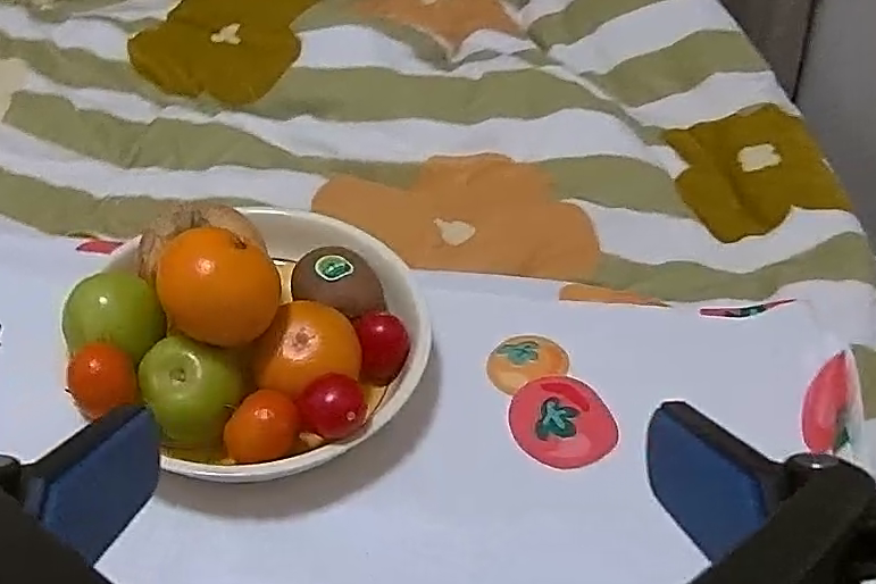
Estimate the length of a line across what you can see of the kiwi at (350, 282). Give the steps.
Actual span ≈ 5.1 cm
Edges: (296, 264), (383, 294)
Span in the image = sqrt((383 - 296)^2 + (294 - 264)^2) = 92 px
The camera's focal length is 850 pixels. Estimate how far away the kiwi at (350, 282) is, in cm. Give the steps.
Distance = focal length * actual span / span in the image = 850 * 5.1 / 92 = 47.1 cm
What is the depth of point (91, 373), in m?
0.367
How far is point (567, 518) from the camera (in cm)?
38.3
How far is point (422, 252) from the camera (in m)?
0.794
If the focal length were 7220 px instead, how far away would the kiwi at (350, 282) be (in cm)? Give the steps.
Distance = focal length * actual span / span in the image = 7220 * 5.1 / 92 = 400.2 cm
